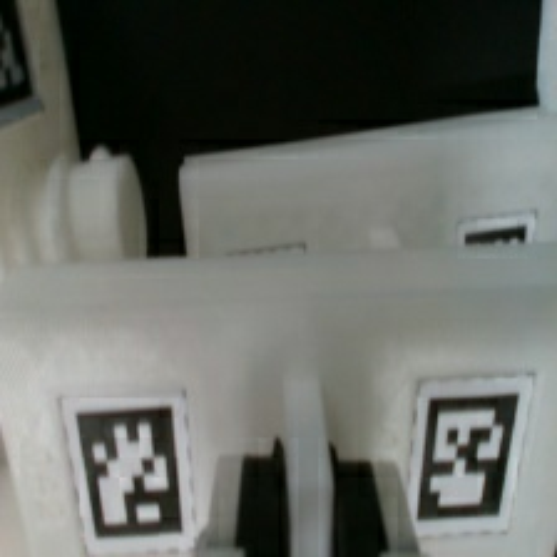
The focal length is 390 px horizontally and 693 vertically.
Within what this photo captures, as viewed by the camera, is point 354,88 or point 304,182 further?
point 354,88

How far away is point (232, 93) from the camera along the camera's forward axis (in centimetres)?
12.8

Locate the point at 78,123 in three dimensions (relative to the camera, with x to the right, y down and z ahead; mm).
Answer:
(-66, -28, 129)

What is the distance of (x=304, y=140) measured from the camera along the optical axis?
0.13 metres

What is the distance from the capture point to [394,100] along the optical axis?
130 mm

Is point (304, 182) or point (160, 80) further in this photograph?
point (160, 80)

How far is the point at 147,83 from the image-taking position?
0.416ft

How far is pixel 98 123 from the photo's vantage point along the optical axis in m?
0.13

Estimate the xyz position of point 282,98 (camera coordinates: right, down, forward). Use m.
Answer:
(0.000, -0.033, 0.129)

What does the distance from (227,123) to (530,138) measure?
0.312 ft

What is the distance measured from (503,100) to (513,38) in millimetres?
11

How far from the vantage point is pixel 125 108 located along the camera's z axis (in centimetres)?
12.8

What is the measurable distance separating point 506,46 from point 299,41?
6.7 cm

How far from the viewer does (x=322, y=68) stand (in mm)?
127

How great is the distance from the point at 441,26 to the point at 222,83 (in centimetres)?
7.1

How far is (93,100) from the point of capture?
127mm

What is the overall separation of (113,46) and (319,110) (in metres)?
0.07

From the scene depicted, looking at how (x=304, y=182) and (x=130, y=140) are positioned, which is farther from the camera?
(x=130, y=140)

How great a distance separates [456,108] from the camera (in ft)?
0.43

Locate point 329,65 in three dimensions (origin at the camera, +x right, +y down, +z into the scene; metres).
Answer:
(0.015, -0.038, 0.127)
